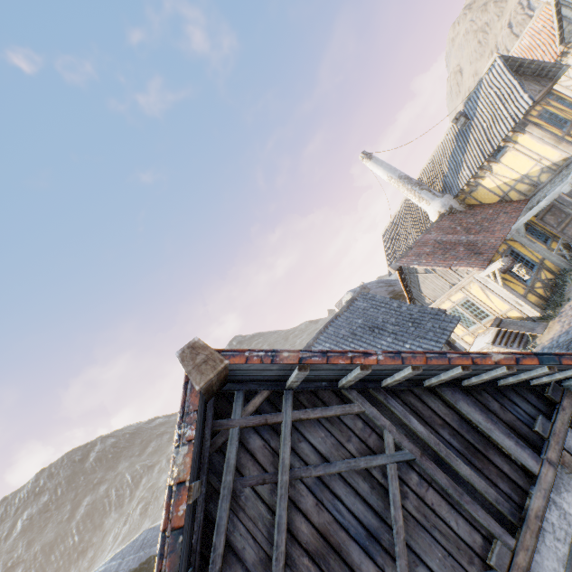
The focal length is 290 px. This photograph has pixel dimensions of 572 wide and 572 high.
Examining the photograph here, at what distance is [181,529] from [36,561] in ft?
310

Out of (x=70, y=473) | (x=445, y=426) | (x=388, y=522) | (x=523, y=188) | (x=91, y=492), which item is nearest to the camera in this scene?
(x=388, y=522)

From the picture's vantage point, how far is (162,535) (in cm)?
165

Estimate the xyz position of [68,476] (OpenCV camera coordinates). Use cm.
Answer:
(-5850, 5123, 7770)

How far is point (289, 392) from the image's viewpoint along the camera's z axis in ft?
8.96

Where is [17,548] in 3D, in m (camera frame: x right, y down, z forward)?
(-58.61, 57.24, 63.16)

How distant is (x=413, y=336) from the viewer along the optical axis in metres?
9.29

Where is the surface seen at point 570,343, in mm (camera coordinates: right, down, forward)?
(8937, 1816, 9060)

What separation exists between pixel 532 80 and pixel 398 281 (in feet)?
45.4

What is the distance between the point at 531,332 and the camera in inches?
441

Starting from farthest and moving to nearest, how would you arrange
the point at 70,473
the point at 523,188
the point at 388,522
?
the point at 70,473 → the point at 523,188 → the point at 388,522

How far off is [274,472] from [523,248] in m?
16.0

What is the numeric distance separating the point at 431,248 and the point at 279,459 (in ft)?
47.1

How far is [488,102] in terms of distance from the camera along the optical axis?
1482cm

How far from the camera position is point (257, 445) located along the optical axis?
250 cm

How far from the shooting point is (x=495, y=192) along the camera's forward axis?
15.6 meters

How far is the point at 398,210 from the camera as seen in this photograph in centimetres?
2331

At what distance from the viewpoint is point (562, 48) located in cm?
1767

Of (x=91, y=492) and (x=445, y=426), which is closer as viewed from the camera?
(x=445, y=426)

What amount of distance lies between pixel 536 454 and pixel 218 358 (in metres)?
3.17

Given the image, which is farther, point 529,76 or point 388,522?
point 529,76

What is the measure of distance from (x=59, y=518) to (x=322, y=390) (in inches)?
3912
